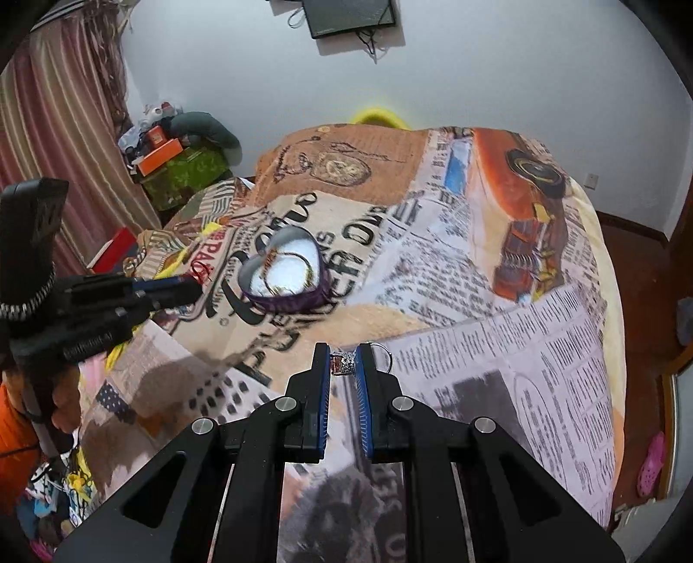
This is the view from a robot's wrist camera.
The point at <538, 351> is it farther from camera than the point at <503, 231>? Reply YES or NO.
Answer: NO
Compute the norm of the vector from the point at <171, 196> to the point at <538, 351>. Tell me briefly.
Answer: They're about 1.836 meters apart.
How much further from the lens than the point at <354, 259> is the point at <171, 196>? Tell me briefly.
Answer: Around 1.075 meters deeper.
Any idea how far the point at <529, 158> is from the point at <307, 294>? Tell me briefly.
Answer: Approximately 0.566 meters.
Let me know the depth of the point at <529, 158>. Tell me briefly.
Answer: 0.431 meters.
